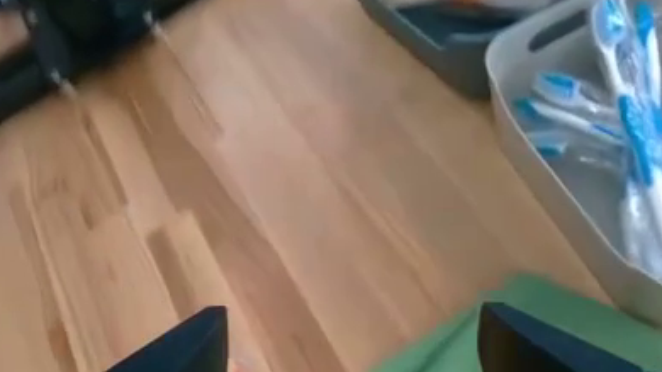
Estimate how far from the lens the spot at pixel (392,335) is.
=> Roughly 36.0cm.
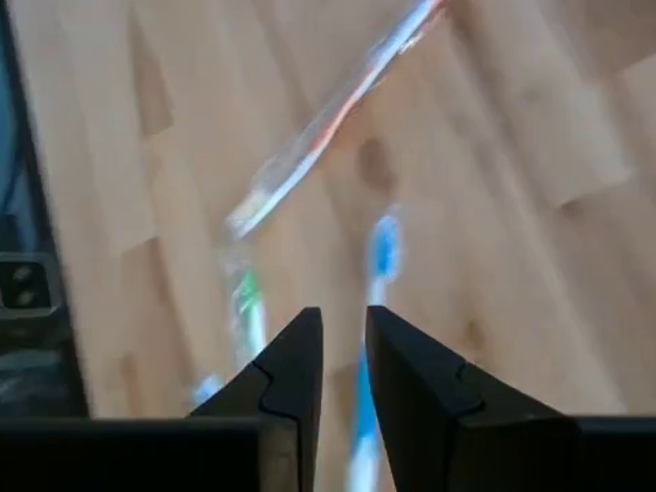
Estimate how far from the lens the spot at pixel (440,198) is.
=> Roughly 23.8cm.
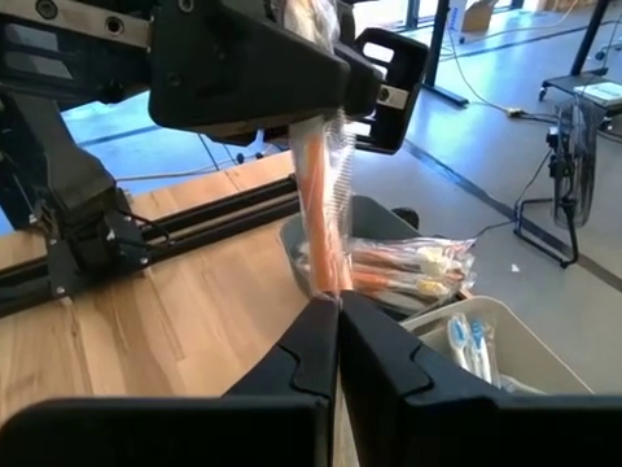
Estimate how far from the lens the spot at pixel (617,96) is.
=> Roughly 267.0cm.
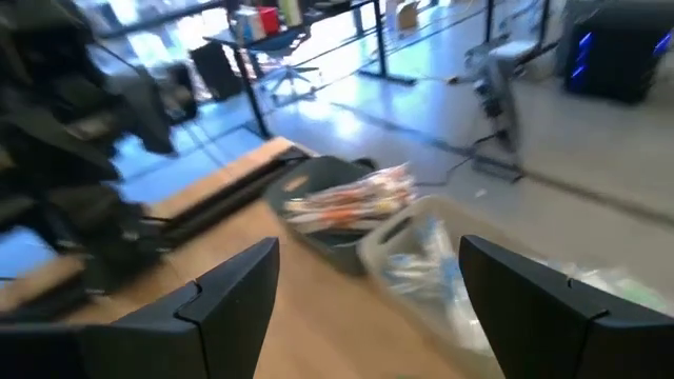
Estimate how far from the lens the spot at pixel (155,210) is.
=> Roughly 69.4cm.
